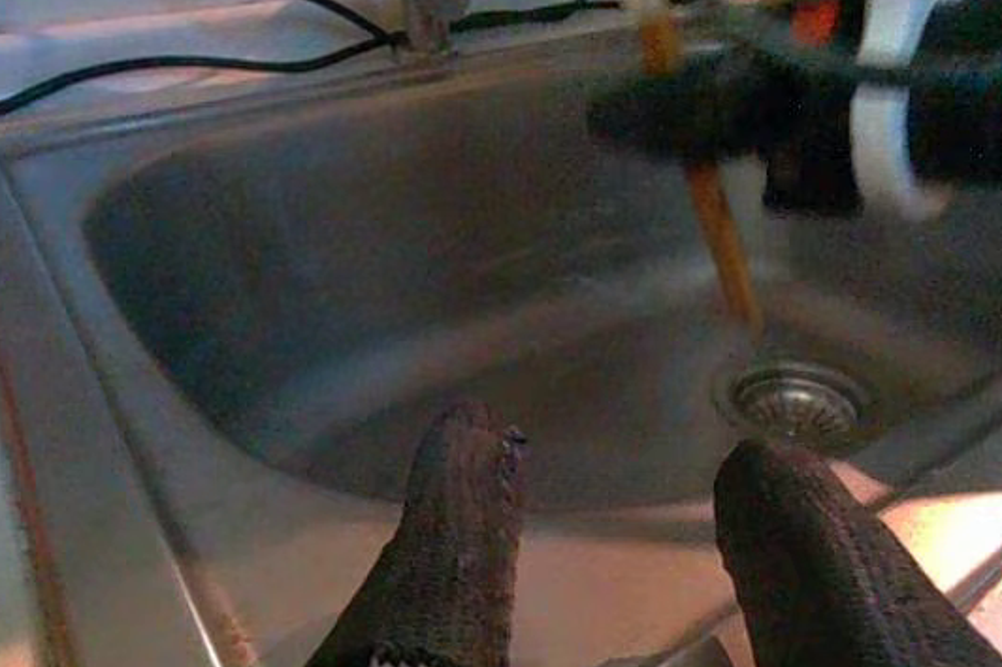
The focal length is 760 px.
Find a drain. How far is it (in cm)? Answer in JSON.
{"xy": [801, 402], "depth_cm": 50.5}
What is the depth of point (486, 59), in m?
0.442
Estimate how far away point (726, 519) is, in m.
0.097
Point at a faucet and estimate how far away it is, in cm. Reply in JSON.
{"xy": [428, 40], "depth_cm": 44.6}
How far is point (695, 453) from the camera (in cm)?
45.3
